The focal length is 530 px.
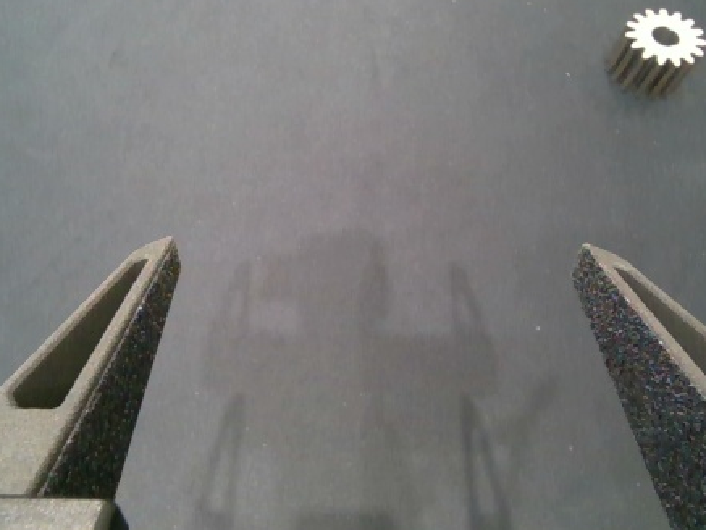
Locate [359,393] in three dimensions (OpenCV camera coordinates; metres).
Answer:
(0.003, 0.057, 0.234)

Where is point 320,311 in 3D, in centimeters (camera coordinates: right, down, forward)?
(-1.6, 2.2, 25.0)

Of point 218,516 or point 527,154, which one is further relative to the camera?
point 527,154

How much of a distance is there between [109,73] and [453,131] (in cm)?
20.5

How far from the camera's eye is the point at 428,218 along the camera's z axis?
272mm

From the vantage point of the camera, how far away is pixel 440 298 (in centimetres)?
25.5

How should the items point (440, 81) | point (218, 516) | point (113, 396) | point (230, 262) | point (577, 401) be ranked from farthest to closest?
point (440, 81)
point (230, 262)
point (577, 401)
point (218, 516)
point (113, 396)

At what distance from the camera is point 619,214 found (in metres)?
0.277

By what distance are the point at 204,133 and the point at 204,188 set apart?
3.6cm

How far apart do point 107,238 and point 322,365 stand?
128 millimetres

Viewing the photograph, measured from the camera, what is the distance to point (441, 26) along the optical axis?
0.331 meters

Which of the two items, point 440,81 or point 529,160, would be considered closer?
point 529,160

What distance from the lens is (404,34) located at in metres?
0.327

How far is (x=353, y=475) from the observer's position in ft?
0.719

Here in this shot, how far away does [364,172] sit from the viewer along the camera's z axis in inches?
11.14

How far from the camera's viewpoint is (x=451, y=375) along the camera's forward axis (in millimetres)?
239

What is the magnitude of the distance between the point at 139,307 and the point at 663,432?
0.097 m

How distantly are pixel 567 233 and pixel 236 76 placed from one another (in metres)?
0.205

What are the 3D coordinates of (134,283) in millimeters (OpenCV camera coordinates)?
(-43, 4, 102)

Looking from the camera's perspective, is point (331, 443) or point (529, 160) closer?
point (331, 443)

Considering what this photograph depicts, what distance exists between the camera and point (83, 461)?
7.4cm

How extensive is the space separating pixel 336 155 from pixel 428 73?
0.266ft

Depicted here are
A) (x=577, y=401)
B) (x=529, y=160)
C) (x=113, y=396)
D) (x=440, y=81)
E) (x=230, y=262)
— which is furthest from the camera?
(x=440, y=81)
